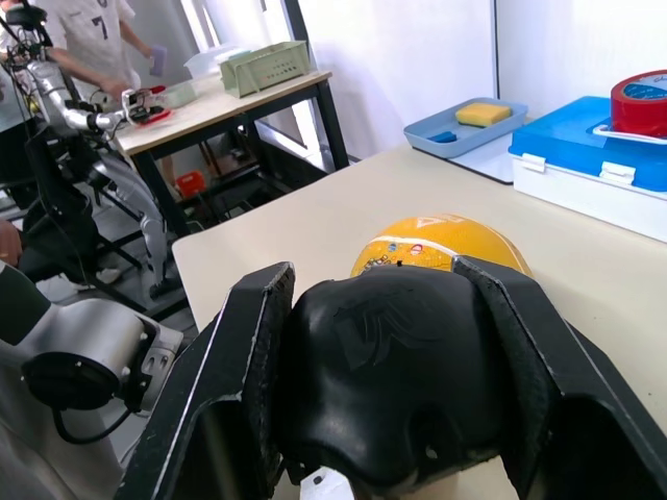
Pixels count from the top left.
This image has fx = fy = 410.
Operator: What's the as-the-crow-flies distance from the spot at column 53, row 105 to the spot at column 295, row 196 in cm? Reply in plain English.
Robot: The distance is about 135.8 centimeters.
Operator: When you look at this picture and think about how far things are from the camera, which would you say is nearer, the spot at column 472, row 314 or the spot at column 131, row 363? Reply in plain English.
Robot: It's the spot at column 472, row 314.
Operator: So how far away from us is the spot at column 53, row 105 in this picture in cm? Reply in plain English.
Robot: Roughly 160.2 centimeters.
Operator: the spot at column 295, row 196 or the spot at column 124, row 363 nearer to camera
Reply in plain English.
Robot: It's the spot at column 124, row 363.
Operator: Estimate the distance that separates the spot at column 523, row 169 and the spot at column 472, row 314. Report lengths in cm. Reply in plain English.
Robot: Close to 61.1 centimeters.
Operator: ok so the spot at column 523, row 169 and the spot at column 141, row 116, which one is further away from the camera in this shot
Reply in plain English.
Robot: It's the spot at column 141, row 116.
